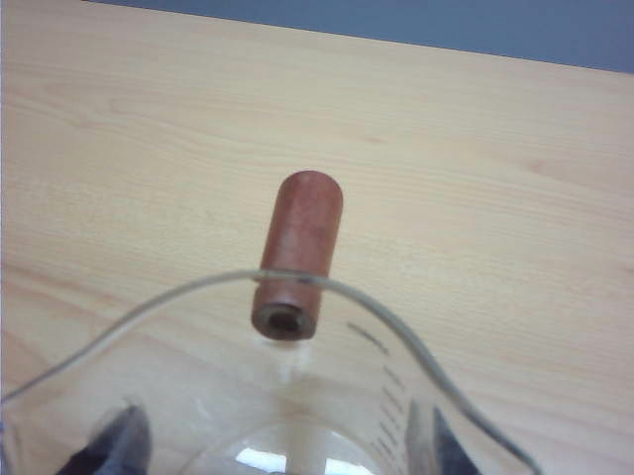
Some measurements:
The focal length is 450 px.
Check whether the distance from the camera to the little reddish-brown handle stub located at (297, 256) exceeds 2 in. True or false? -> true
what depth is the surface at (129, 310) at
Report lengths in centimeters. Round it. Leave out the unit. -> 16
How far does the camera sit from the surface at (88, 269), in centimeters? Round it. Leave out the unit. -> 17
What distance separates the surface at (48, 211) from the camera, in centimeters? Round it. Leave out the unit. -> 20
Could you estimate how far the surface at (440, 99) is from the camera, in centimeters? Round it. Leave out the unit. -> 32
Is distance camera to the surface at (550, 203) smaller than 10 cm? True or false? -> false
